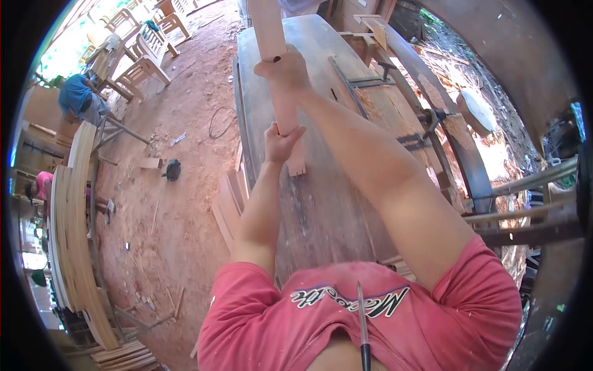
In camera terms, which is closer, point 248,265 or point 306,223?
point 248,265

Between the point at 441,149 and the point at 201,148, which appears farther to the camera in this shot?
the point at 201,148

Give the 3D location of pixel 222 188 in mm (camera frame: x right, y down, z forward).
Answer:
(-603, 8, 1374)

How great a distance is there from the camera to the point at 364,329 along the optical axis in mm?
169

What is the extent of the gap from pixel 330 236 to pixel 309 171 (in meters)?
0.221

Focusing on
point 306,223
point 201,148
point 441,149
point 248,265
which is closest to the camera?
point 248,265

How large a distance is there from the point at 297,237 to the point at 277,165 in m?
0.237

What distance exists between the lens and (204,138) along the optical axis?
1.563 meters

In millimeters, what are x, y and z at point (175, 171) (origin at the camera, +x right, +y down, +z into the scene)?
(-1189, -152, 1504)

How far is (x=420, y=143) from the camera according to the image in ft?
2.044

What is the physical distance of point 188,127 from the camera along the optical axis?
1613 mm

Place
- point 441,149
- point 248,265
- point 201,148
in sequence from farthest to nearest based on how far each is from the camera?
point 201,148 > point 441,149 > point 248,265

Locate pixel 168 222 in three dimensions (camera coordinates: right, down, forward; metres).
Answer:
(-1.235, 0.330, 1.426)

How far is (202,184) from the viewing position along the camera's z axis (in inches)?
58.63

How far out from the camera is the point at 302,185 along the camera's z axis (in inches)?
24.58

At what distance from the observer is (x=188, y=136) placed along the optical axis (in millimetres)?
1591

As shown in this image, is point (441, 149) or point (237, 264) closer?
point (237, 264)

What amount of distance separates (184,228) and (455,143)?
208.1 centimetres

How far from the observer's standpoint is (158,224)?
1411 millimetres

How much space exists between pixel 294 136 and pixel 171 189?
1.603 m

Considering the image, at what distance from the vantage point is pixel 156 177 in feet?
4.933

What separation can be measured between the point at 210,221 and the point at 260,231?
1250 mm

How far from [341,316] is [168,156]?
201.2 cm
